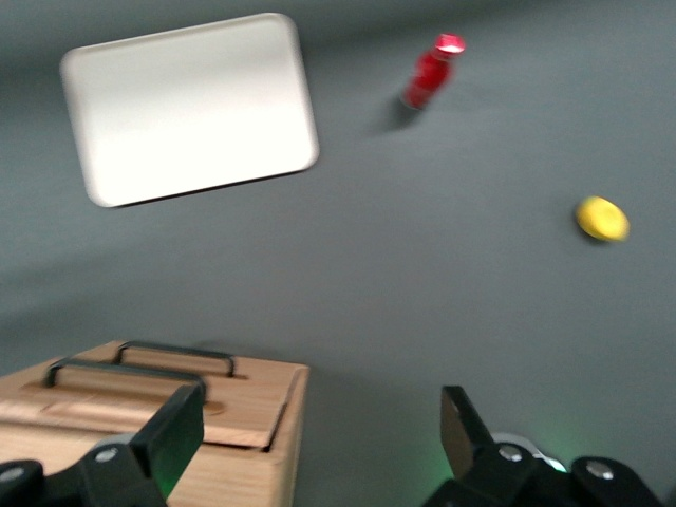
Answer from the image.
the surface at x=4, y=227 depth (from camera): 67.5 cm
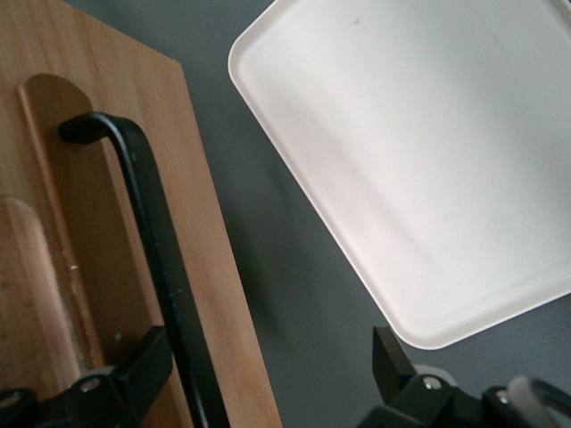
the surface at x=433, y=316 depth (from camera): 34.3 cm
